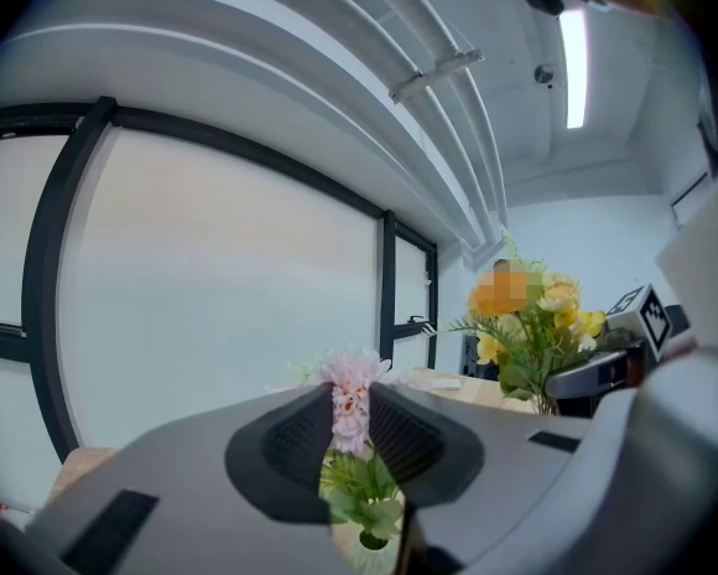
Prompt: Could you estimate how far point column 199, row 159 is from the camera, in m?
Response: about 0.53m

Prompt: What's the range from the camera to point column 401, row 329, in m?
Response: about 1.43m

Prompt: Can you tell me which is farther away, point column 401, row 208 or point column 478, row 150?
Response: point column 478, row 150

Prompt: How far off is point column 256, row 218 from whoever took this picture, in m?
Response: about 0.72m

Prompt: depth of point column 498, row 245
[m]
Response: about 2.35m

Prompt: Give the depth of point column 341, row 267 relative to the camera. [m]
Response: about 1.08m

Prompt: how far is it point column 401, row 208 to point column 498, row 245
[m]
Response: about 2.00m

